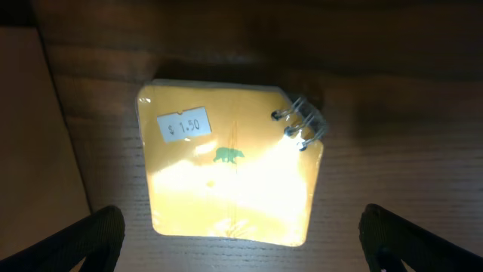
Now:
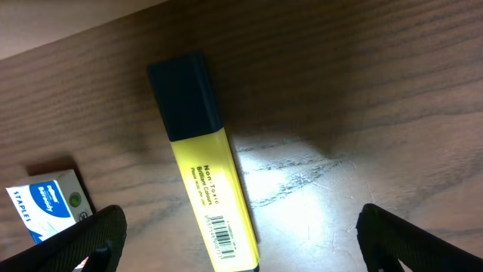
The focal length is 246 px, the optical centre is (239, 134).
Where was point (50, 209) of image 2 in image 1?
out of view
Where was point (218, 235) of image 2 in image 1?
out of view
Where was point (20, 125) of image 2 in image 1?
out of view
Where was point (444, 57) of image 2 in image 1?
out of view
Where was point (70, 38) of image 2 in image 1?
out of view
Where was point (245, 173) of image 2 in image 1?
out of view
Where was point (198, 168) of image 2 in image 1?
out of view
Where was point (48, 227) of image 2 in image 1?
out of view
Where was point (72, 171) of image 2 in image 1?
out of view
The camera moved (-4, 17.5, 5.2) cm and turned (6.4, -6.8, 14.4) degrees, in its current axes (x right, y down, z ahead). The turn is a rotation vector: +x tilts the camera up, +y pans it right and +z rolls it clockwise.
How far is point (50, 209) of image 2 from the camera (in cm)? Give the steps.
In image 1: out of view, so can't triangulate
Depth by eye ≈ 11.9 cm
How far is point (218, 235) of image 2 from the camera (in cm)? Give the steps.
In image 1: out of view, so can't triangulate
Depth by eye ≈ 11.9 cm
